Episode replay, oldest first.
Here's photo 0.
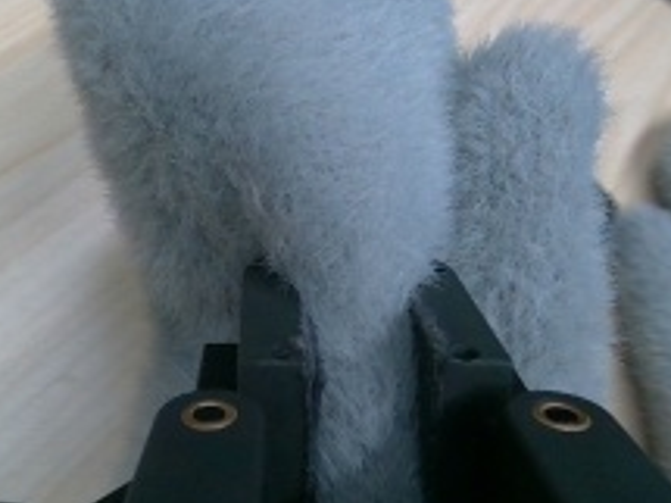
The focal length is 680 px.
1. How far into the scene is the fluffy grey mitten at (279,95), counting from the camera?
approx. 9.0 cm
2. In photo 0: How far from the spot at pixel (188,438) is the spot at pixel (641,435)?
approx. 18.1 cm
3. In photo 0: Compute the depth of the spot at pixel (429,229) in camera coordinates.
approx. 9.7 cm
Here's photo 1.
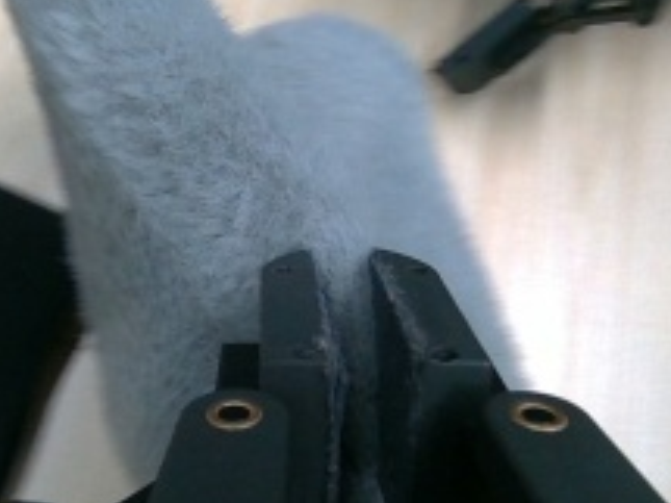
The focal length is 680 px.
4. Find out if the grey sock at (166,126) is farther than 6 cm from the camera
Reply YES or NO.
YES
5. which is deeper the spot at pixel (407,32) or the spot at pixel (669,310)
the spot at pixel (407,32)
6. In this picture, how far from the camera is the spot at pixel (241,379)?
approx. 8.8 cm
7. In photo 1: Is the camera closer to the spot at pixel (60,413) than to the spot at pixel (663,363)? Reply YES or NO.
YES
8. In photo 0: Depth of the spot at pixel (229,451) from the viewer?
approx. 6.5 cm
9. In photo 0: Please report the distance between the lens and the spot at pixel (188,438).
approx. 6.7 cm
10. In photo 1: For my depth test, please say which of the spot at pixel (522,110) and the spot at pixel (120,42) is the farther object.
the spot at pixel (522,110)
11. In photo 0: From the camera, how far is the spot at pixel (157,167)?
approx. 9.7 cm
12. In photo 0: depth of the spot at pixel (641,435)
approx. 20.9 cm
